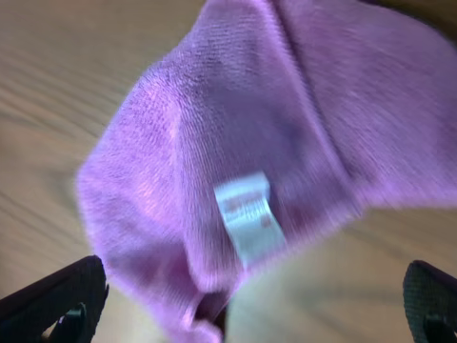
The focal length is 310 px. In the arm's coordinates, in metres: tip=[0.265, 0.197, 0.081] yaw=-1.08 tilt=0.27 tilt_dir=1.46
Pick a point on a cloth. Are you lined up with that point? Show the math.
Cloth: pixel (314, 91)
Spot straight below the gripper: (279, 207)
Error right in the picture ≈ 0.013 m
Error up in the picture ≈ 0.056 m
Picture right, in the arm's axes = (cos(yaw), sin(yaw)) = (cos(-1.08), sin(-1.08)) = (0.471, -0.882)
Picture up, in the arm's axes = (-sin(yaw), cos(yaw)) = (0.882, 0.471)
Move = error right * picture right + error up * picture up = 0.013 * (0.471, -0.882) + 0.056 * (0.882, 0.471) = (0.056, 0.015) m
Goal = tip + move = (0.265, 0.197) + (0.056, 0.015) = (0.321, 0.212) m
Distance to move = sqrt(0.056^2 + 0.015^2) = 0.058 m
Lined up (within 0.02 m)? 0.058 >= 0.02, so no
